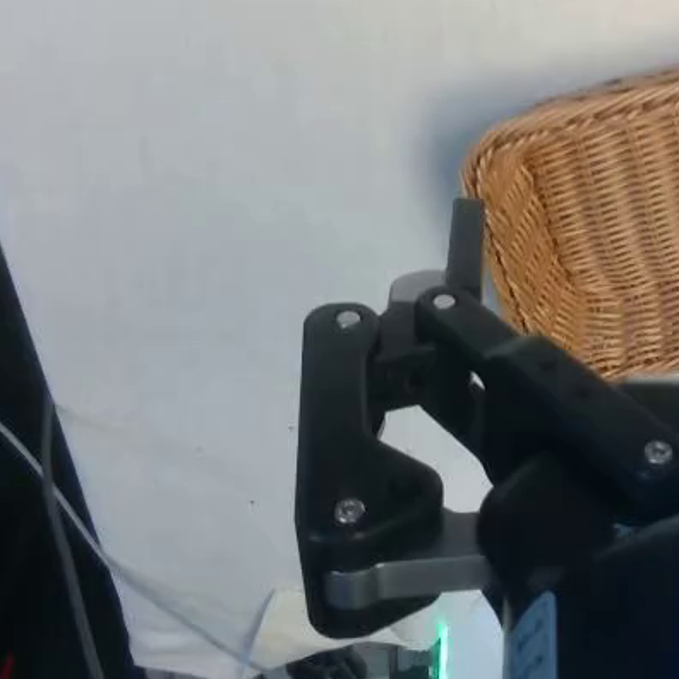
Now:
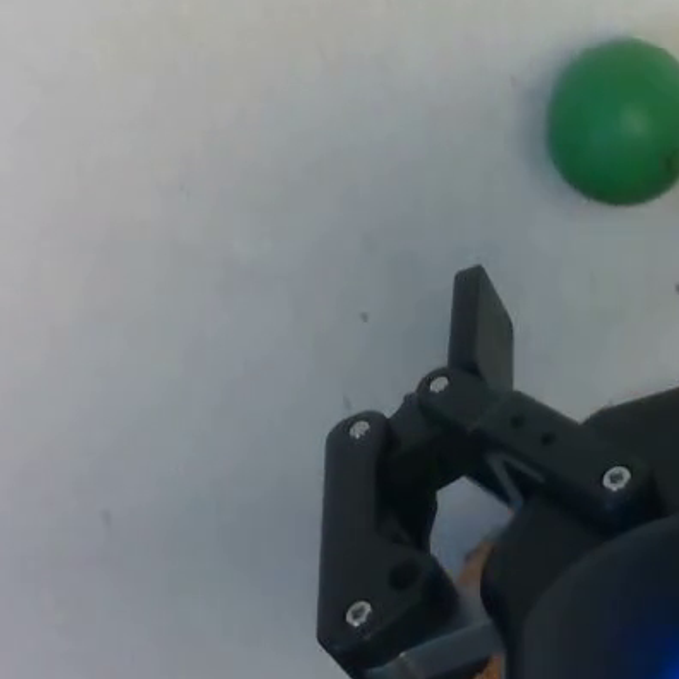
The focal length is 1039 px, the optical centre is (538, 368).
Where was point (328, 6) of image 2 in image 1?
out of view
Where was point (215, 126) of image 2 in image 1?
out of view
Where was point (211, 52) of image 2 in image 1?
out of view
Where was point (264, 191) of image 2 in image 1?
out of view
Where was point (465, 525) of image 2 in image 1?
[535, 81]
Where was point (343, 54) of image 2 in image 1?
out of view
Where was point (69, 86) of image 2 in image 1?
out of view
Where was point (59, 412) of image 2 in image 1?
out of view
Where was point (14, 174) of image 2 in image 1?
out of view
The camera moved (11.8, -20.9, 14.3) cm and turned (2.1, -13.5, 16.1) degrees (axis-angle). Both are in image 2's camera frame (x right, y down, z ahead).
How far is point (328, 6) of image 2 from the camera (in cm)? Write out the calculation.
Same point in image 1: out of view, so can't triangulate
Estimated depth ≈ 28.3 cm
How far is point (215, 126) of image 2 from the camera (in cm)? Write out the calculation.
Same point in image 1: out of view, so can't triangulate
Estimated depth ≈ 30.5 cm
